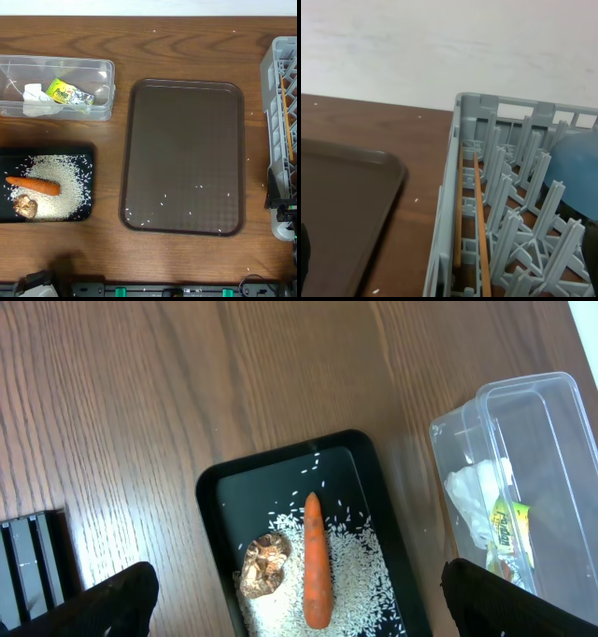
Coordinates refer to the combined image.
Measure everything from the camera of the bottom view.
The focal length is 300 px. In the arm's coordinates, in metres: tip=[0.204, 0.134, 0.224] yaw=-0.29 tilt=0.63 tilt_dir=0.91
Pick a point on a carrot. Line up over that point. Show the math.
Carrot: at (317, 563)
Where the gripper would land: (243, 528)
Offset right in the picture ≈ 0.074 m
Offset up in the picture ≈ -0.035 m
Picture right, in the arm's axes = (cos(yaw), sin(yaw)) = (cos(-0.29), sin(-0.29)) = (0.958, -0.286)
Picture up, in the arm's axes = (-sin(yaw), cos(yaw)) = (0.286, 0.958)
Move = offset right × picture right + offset up × picture up = 0.074 × (0.958, -0.286) + (-0.035) × (0.286, 0.958) = (0.061, -0.055) m
Target = tip + move = (0.204, 0.134) + (0.061, -0.055) = (0.265, 0.079) m
Distance to move = √(0.061² + (-0.055)²) = 0.082 m
Already lined up (within 0.02 m)? 0.082 ≥ 0.02, so no
